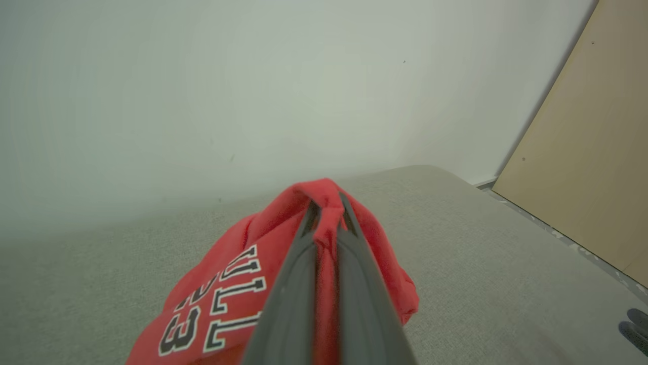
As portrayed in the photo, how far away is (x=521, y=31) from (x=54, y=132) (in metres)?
1.15

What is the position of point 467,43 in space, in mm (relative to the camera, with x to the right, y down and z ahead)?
(379, -402, 640)

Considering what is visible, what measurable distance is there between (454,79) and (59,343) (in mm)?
880

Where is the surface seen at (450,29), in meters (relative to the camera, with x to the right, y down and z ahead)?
(0.306, -0.403, 0.586)

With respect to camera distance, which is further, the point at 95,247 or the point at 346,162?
the point at 346,162

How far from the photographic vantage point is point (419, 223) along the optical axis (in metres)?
0.39

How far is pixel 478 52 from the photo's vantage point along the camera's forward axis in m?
0.68

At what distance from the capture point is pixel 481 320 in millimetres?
263

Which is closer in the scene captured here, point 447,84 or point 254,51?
point 254,51

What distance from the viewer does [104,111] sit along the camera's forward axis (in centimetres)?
33.4

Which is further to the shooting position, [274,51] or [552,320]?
[274,51]

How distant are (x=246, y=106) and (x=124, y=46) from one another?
0.603 feet

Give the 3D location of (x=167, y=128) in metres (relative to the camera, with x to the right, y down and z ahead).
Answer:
(-0.255, -0.106, 0.389)

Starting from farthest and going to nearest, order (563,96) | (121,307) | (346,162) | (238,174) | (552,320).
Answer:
(563,96) → (346,162) → (238,174) → (552,320) → (121,307)

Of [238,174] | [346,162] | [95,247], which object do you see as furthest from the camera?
[346,162]

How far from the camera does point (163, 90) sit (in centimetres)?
36.0

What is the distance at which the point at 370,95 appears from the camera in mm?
569

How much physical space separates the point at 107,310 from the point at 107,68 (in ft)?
1.02

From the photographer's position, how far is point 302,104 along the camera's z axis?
1.614 ft

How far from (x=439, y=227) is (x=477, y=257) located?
0.07m

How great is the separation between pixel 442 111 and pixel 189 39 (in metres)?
0.67

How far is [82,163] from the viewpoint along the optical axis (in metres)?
0.35

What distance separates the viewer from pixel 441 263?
1.057ft
